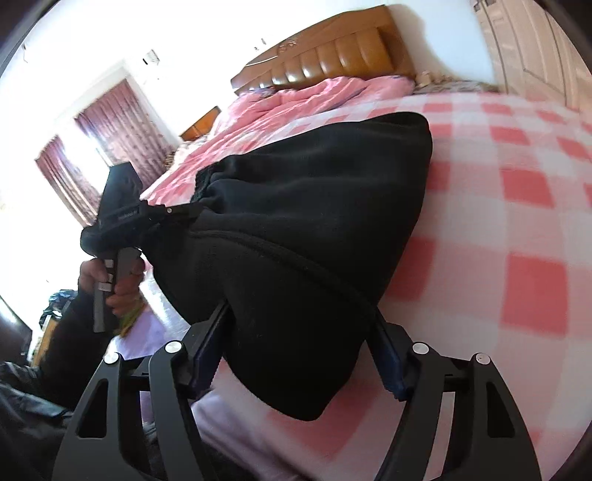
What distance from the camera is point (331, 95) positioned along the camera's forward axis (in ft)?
3.391

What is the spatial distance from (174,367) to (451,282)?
0.155 m

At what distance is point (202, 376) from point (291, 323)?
0.043 m

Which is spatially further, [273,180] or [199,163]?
[199,163]

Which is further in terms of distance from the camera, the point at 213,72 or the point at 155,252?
the point at 213,72

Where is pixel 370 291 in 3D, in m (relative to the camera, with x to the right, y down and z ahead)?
(0.033, 0.020, 0.098)

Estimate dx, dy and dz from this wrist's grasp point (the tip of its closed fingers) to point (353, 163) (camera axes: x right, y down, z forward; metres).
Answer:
(0.040, -0.098, 0.028)

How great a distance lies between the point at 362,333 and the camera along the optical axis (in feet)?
0.293

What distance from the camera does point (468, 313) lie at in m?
0.104

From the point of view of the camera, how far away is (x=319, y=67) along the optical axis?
1.366m

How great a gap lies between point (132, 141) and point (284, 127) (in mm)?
4143

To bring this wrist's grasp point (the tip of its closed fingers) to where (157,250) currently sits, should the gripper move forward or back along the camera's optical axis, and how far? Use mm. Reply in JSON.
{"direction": "forward", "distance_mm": 55}

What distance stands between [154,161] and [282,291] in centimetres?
449.2

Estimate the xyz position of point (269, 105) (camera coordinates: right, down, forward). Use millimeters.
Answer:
(-201, -982, 1368)

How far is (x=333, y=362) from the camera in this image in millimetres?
88

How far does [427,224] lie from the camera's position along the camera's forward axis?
0.162 metres

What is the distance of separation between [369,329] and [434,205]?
0.137 meters

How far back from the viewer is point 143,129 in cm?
312.2

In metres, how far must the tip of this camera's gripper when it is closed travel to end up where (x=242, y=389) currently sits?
0.084

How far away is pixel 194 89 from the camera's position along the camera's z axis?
237.4cm

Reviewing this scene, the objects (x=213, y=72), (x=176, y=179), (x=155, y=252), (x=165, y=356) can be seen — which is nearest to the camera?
(x=165, y=356)

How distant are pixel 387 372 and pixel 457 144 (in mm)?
268

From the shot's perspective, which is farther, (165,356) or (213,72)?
(213,72)

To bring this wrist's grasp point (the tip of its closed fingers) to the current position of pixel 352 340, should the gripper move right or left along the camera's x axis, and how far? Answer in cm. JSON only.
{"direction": "right", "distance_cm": 2.2}

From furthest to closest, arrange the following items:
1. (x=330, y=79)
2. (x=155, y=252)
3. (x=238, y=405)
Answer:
1. (x=330, y=79)
2. (x=155, y=252)
3. (x=238, y=405)

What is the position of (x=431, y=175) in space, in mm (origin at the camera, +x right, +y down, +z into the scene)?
(135, -71, 194)

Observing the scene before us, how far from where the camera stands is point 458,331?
0.101 m
